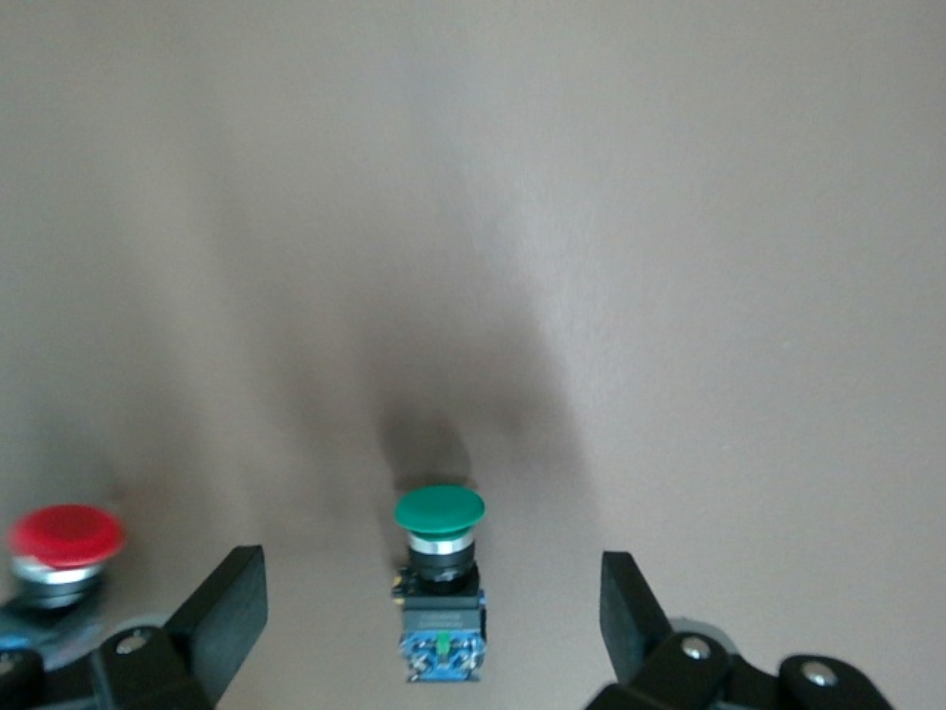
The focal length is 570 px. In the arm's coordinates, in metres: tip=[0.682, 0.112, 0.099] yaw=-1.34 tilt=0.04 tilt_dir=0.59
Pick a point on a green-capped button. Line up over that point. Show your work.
Green-capped button: at (435, 511)
Where the gripper would land: (454, 471)
Offset right in the image ≈ -0.008 m
Offset up in the image ≈ -0.012 m
Image right, in the arm's axes = (cos(yaw), sin(yaw)) = (cos(-1.34), sin(-1.34)) = (0.229, -0.973)
Image up, in the arm's axes = (-sin(yaw), cos(yaw)) = (0.973, 0.229)
Move = offset right × image right + offset up × image up = -0.008 × (0.229, -0.973) + (-0.012) × (0.973, 0.229) = (-0.014, 0.005) m
Goal = tip + move = (0.682, 0.112) + (-0.014, 0.005) = (0.668, 0.117) m
Distance to move = √((-0.014)² + 0.005²) = 0.015 m
Lined up to begin with (within 0.02 m)? 0.015 < 0.02, so yes
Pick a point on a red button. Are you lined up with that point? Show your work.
Red button: at (67, 536)
Where the gripper would land: (454, 471)
Offset right in the image ≈ -0.164 m
Offset up in the image ≈ -0.020 m
Image right, in the arm's axes = (cos(yaw), sin(yaw)) = (cos(-1.34), sin(-1.34)) = (0.229, -0.973)
Image up, in the arm's axes = (-sin(yaw), cos(yaw)) = (0.973, 0.229)
Move = offset right × image right + offset up × image up = -0.164 × (0.229, -0.973) + (-0.020) × (0.973, 0.229) = (-0.057, 0.155) m
Goal = tip + move = (0.682, 0.112) + (-0.057, 0.155) = (0.625, 0.267) m
Distance to move = √((-0.057)² + 0.155²) = 0.165 m
Lined up (within 0.02 m)? 0.165 ≥ 0.02, so no
